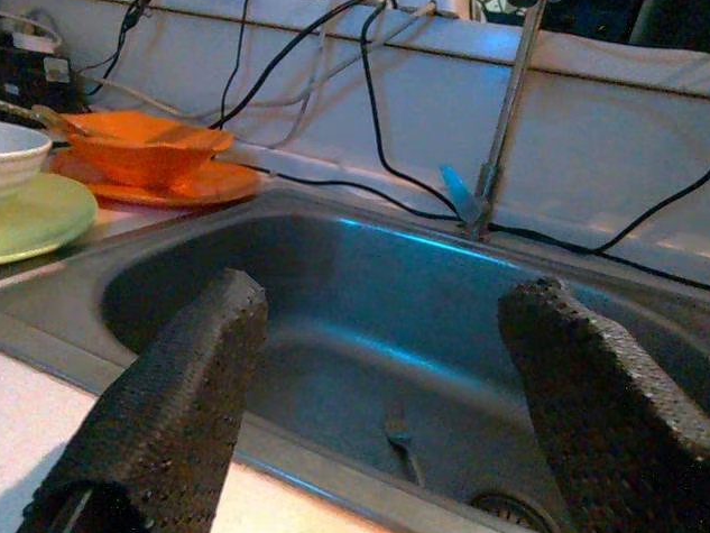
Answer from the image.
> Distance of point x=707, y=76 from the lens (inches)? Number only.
17.3
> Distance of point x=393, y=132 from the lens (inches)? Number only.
22.6
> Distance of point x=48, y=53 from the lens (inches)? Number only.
26.6
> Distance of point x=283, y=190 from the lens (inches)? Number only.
22.7
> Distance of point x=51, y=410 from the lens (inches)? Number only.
7.6
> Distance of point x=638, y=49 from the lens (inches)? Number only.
17.7
